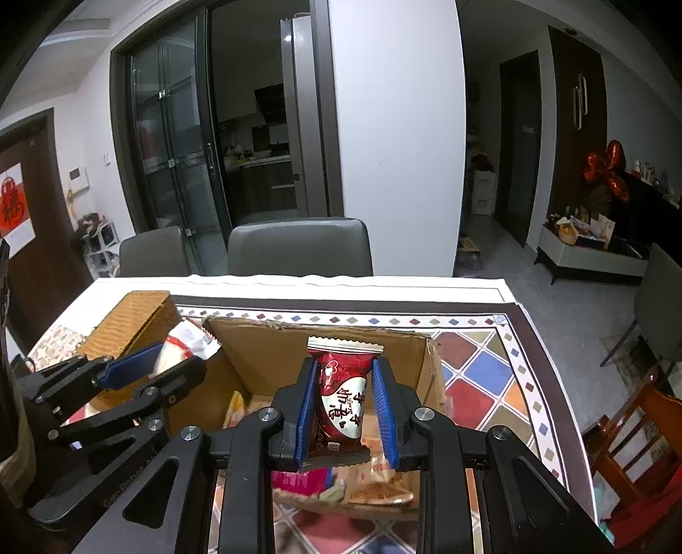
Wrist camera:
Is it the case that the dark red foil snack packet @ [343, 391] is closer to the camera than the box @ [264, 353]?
yes
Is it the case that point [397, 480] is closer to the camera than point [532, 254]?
yes
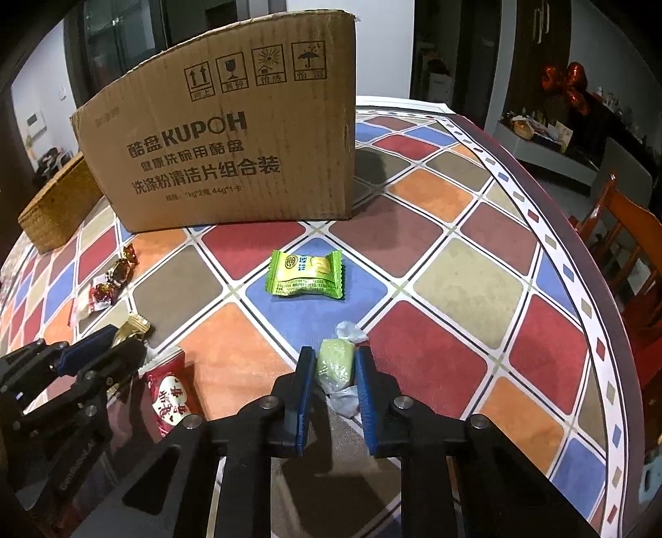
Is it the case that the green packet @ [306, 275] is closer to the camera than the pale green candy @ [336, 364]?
no
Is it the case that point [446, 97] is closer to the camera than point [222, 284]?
no
